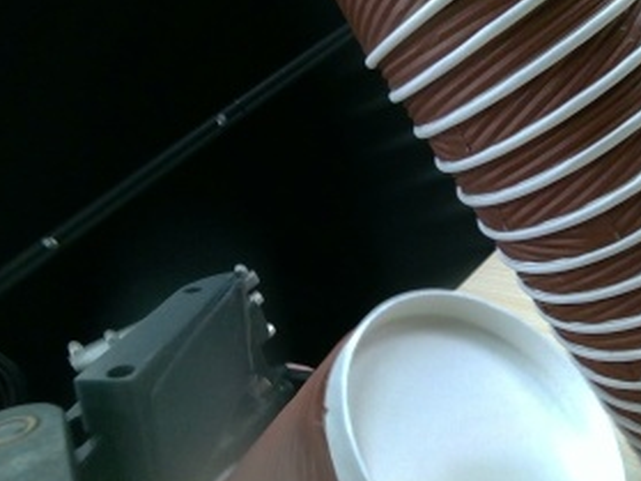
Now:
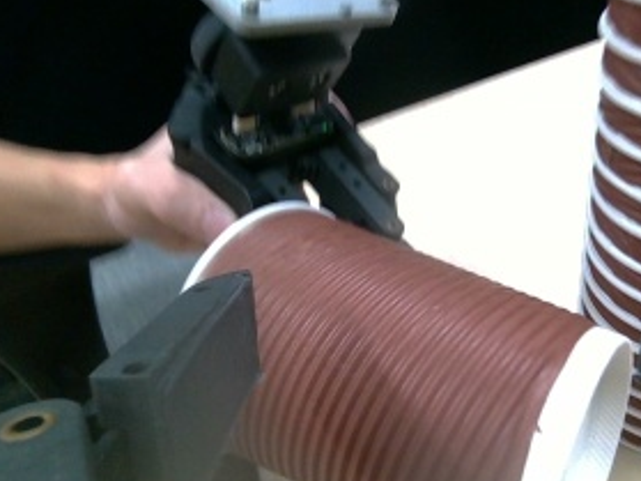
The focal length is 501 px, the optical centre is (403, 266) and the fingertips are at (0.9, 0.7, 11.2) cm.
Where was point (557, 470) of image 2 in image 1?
out of view
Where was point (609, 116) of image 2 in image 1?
[524, 280]
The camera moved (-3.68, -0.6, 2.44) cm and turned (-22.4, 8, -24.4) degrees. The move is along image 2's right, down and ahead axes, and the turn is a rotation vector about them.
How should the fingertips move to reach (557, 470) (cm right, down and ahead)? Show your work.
Same point in image 1: out of view, so can't triangulate
Estimated depth ≈ 10.4 cm
Right of the camera = (x − centre x) × depth ÷ focal length = (557 − 403) × 10.4 ÷ 501 = 3.2 cm
Down from the camera = (y − centre y) × depth ÷ focal length = (470 − 266) × 10.4 ÷ 501 = 4.2 cm
From the fingertips = (right, down, depth) − fingertips = (3.2, 4.2, 10.4) − (0.9, 0.7, 11.2) = (2.3, 3.5, -0.8) cm
Would the fingertips close on that exact spot? no
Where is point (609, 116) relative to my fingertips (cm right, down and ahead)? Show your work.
Same point in image 1: (524, 280)
Lens distortion: small
Without the rotation = (524, 280) rotated by (22.4, -8, 24.4) degrees = (483, 121)
Parallax in x = 483 − 609 = -126 px
Pixels from centre = 483 − 403 = 80 px
Depth = (focal length × move right − pixels from centre × move ahead) ÷ parallax = (501 × (-3.68) − 80 × 2.44) ÷ (-126) = (-1843.68 − 195.2) ÷ (-126) = -2038.88 ÷ (-126) = 16.2 cm
Right of the camera = (x − centre x) × depth ÷ focal length = (609 − 403) × 16.2 ÷ 501 = 6.7 cm
Down from the camera = (y − centre y) × depth ÷ focal length = (116 − 266) × 16.2 ÷ 501 = -4.9 cm
From the fingertips = (right, down, depth) − fingertips = (6.7, -4.9, 16.2) − (0.9, 0.7, 11.2) = (5.8, -5.6, 5.0) cm
Would the fingertips close on that exact spot? no
